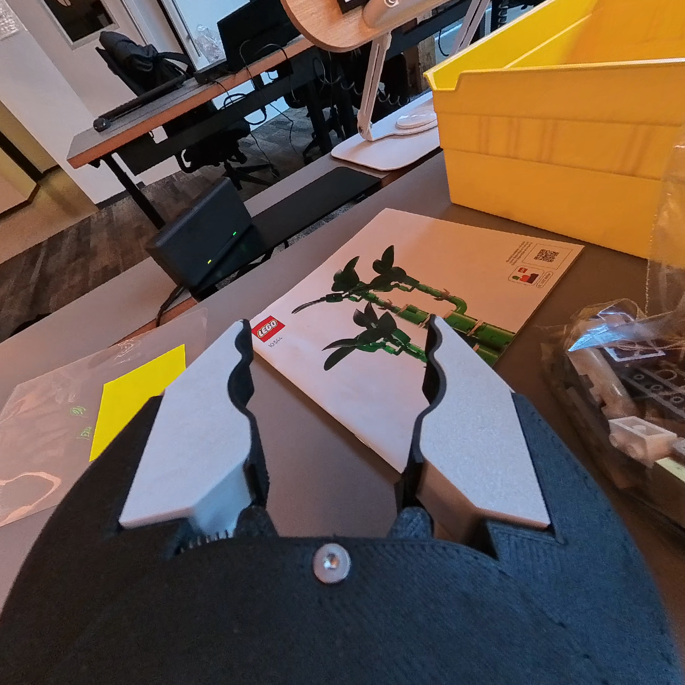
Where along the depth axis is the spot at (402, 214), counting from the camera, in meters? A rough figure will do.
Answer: The spot at (402, 214) sits about 0.31 m away.
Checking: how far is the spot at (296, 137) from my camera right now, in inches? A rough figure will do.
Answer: 122 in from the camera.
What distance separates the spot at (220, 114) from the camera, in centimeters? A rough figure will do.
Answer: Roughly 126 cm from the viewpoint.
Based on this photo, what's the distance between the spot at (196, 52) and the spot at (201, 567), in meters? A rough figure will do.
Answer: Around 4.58 m.
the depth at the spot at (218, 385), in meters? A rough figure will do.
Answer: The camera is 0.09 m from the spot at (218, 385).
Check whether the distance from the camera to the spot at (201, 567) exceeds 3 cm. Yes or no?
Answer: yes
